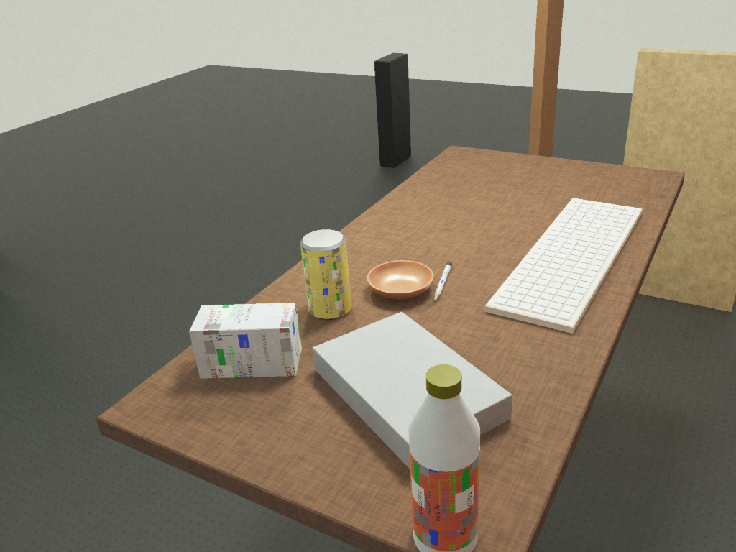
Question: Which object, the can at (x=326, y=274) or the bottle at (x=444, y=466), has more distance to the camera? Tell me briefly.
Answer: the can

Question: how long the can at (x=326, y=274) in real life
In centimeters, please. No need to be exact. Tell me briefly.
Answer: Roughly 13 centimetres at its longest.

Question: Any idea how far the can at (x=326, y=274) is from the bowl at (x=400, y=279)? In centimeters, please. No need to be exact. Tell me briefly.
Answer: Roughly 17 centimetres.

Question: Report the depth value at the bowl at (x=400, y=279). In centimeters, please. No need to be exact. Tell me briefly.
Answer: Close to 108 centimetres.

Question: will need to grip the can at (x=326, y=274), how wide is it
In centimeters, please. No need to be exact. Tell me briefly.
Answer: Probably around 6 centimetres.

